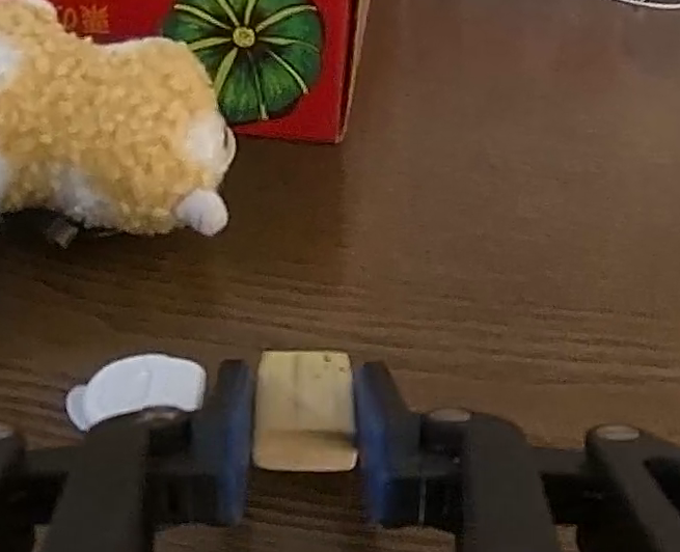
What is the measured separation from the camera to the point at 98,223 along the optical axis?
215 mm

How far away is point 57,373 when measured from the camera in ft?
0.625

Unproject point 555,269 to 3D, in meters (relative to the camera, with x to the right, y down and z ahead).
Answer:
(0.068, -0.001, 0.239)

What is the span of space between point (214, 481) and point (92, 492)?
19 millimetres

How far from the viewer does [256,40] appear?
10.28 inches

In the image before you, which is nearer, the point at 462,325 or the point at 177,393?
the point at 177,393

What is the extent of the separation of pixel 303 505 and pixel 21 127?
12.3cm

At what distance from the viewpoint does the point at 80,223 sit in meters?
0.238

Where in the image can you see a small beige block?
(303, 410)

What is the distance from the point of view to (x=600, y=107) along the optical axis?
0.334m

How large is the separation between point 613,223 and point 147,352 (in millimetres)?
164

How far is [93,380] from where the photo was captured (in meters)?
0.172

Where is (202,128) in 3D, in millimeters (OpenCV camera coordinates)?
(-38, -41, 212)

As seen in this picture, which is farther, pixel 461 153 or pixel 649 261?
pixel 461 153

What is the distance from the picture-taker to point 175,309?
8.38 inches

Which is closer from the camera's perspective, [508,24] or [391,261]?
[391,261]

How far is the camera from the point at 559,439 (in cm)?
18.5

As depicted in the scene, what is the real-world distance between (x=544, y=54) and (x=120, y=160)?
255 mm
